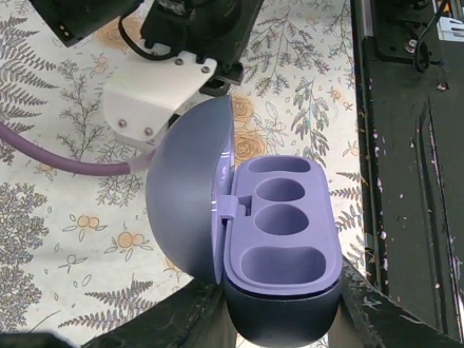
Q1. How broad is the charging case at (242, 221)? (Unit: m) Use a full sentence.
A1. Width-wise, the charging case at (242, 221) comes in at 0.057 meters.

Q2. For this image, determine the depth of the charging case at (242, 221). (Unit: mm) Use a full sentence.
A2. The charging case at (242, 221) is at a depth of 111 millimeters.

